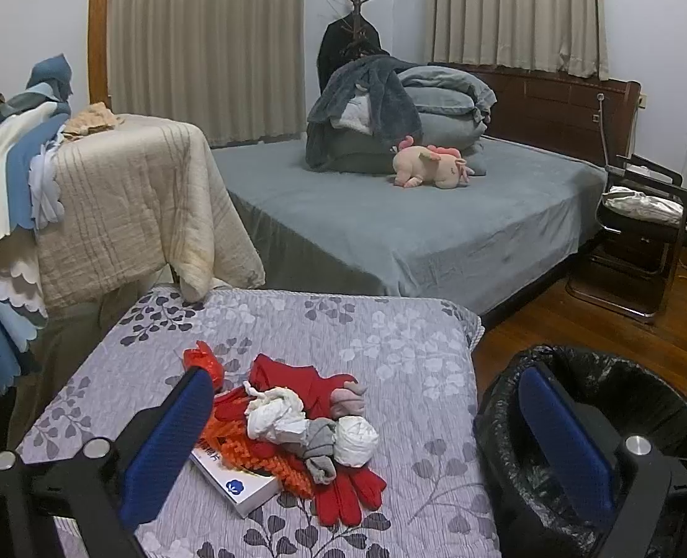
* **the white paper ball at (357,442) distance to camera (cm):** 34.1
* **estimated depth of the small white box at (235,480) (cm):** 31.6
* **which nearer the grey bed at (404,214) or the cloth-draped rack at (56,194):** cloth-draped rack
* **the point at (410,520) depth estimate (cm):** 30.4
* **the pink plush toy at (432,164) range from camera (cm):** 133.9
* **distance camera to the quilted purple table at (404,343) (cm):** 53.9
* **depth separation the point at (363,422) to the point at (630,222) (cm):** 82.9
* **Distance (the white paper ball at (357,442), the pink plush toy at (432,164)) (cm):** 119.7
